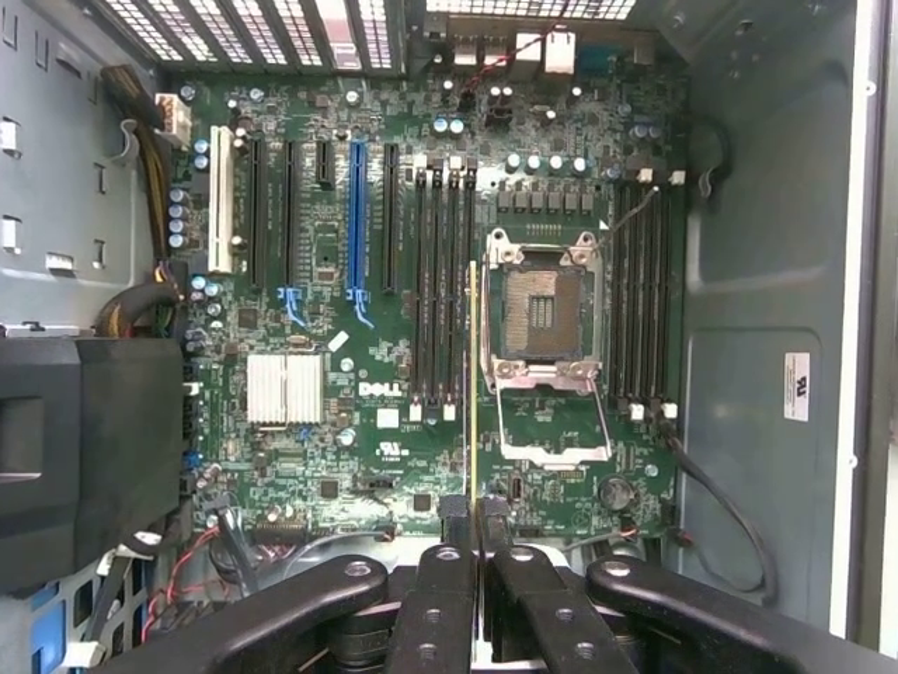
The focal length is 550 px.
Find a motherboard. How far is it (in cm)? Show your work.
Pixel: (435, 260)
Opposite edges: (191, 307), (679, 296)
Size in the image = sqrt((679 - 191)^2 + (307 - 296)^2) = 488 px
Actual size ≈ 30.8 cm
Depth = focal length * actual size / size in the image = 550 * 30.8 / 488 = 34.7 cm
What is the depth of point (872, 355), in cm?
20.4
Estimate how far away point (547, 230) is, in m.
0.349
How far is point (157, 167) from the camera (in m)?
0.322
